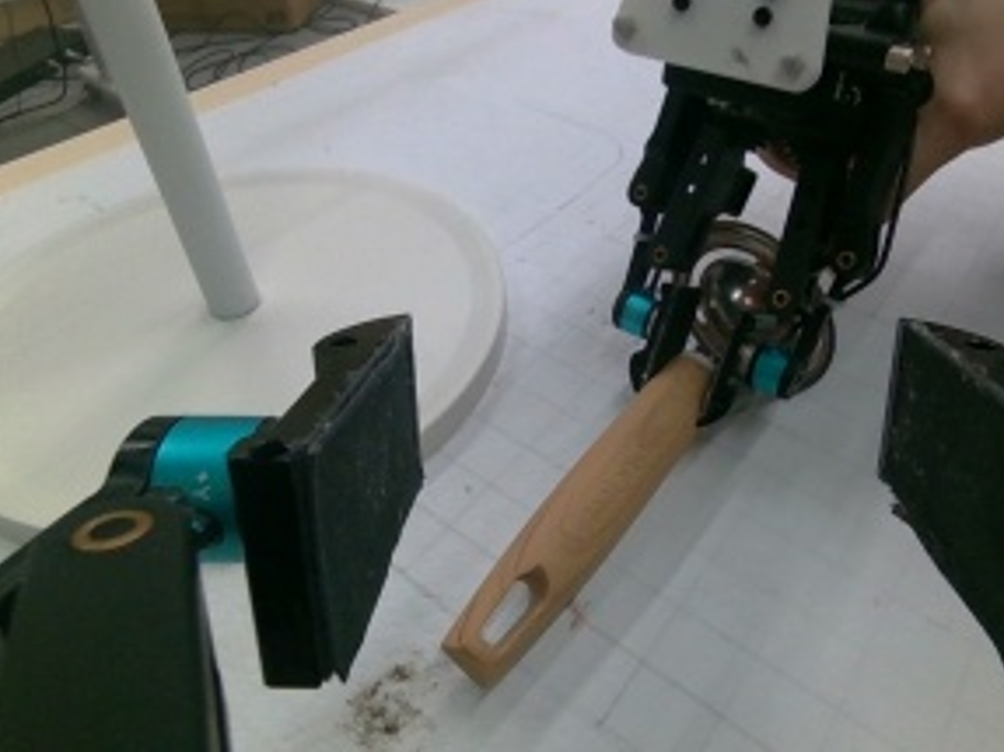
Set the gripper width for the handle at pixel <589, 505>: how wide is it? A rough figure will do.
Roughly 2 cm.
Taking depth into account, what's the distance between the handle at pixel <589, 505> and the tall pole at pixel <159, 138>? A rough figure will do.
Roughly 18 cm.
